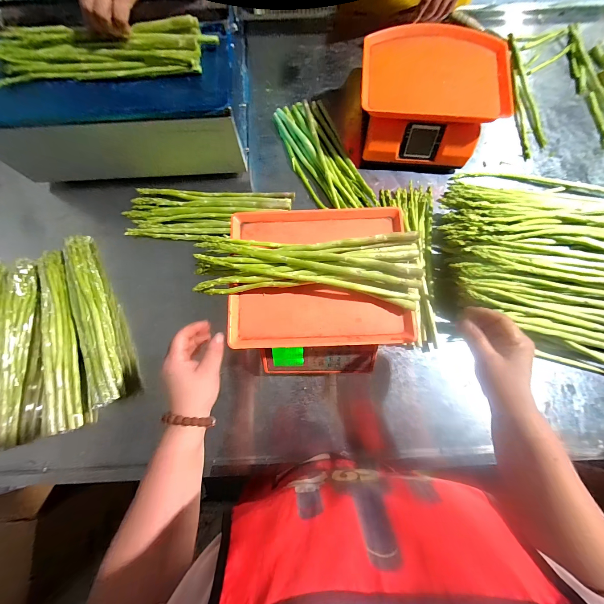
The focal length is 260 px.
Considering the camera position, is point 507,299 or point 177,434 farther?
point 507,299

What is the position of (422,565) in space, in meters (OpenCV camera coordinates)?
(0.082, 0.180, 0.178)

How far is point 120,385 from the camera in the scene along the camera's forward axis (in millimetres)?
493

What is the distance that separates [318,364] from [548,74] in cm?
98.6

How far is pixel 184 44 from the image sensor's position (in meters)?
0.458

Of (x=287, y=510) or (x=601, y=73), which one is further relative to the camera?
(x=601, y=73)

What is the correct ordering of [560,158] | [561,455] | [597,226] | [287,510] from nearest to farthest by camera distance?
[287,510]
[561,455]
[597,226]
[560,158]

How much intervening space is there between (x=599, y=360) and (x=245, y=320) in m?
0.657

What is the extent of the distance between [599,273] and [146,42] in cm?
88.5

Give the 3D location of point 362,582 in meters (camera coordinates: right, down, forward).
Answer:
(0.040, 0.184, 0.171)

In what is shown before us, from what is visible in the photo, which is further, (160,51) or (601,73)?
(601,73)

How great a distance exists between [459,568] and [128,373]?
23.06 inches

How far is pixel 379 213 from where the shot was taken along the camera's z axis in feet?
1.506

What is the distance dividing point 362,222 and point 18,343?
0.708 m

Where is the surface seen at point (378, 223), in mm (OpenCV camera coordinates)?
(134, -137, 457)

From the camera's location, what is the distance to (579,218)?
0.473 metres

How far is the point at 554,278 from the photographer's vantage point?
0.461 metres

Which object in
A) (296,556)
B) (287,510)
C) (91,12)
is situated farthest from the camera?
(91,12)

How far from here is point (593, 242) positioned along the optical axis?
45.8 centimetres

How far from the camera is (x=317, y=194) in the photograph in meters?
0.595

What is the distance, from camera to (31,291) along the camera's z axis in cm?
54.4

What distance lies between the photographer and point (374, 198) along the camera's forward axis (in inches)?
22.45

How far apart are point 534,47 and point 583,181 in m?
0.426
